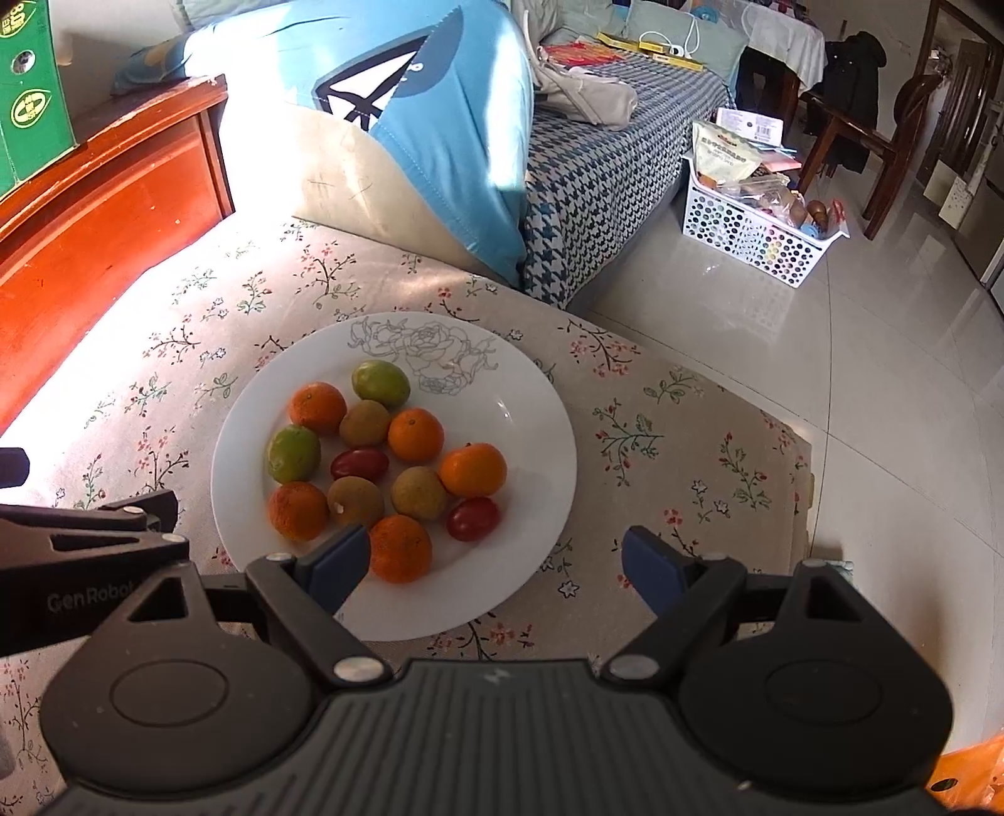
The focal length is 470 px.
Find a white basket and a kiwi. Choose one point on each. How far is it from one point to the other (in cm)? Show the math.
White basket: pixel (716, 219), depth ≈ 95.6 cm
Kiwi: pixel (368, 420), depth ≈ 24.0 cm
Offset across the image ≈ 76.9 cm
Depth offset = 95.6 - 24.0 = 71.6 cm
Distance = √(offset across the image² + depth offset²) = √(76.9² + 71.6²) = 105.1 cm
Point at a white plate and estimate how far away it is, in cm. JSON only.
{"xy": [475, 381], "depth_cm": 28.0}
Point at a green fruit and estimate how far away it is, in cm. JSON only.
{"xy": [294, 449], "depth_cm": 22.1}
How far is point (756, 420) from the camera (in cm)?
28.4
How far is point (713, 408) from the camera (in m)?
0.286
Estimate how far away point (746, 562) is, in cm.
22.8
